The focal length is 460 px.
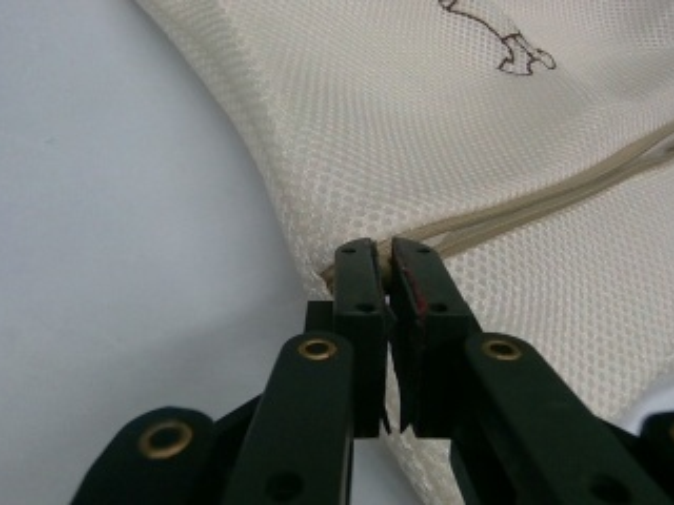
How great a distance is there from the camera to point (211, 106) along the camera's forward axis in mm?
199

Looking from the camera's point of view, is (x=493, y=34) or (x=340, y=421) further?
(x=493, y=34)

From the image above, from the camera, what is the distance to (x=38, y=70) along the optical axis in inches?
7.52

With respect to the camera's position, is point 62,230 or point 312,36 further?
point 312,36

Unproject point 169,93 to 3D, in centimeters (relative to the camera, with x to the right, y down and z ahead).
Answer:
(-7.3, -6.9, 19.8)

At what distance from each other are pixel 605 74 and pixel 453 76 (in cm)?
10.7

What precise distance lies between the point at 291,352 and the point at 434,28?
236 millimetres

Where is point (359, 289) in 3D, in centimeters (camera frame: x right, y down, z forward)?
(0.4, 0.7, 8.7)

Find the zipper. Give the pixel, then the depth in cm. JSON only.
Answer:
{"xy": [605, 175], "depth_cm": 21.9}

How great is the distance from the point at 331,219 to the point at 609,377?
0.384ft

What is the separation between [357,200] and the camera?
16.4 centimetres

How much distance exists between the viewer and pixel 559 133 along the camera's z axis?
0.22 metres

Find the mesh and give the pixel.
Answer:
[523, 158]

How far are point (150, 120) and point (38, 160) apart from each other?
4.4cm

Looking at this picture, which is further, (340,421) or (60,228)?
(60,228)

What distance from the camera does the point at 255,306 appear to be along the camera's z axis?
0.16m

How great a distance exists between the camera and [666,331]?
0.611 ft

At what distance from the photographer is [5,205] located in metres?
0.16

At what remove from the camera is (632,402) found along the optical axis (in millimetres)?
165
